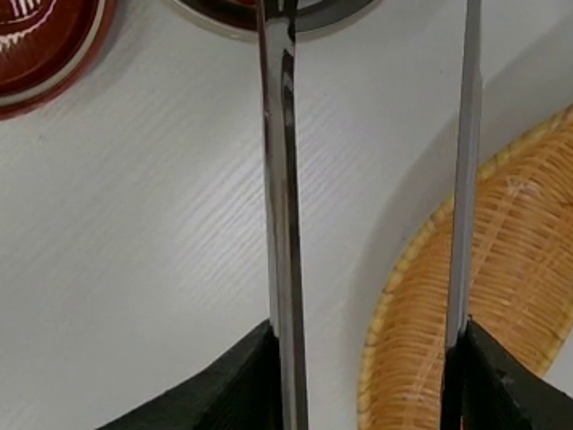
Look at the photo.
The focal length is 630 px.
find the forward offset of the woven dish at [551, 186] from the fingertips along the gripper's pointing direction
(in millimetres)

About 137 mm along the axis.

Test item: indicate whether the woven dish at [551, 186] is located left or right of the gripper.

Pretty sure it's right.

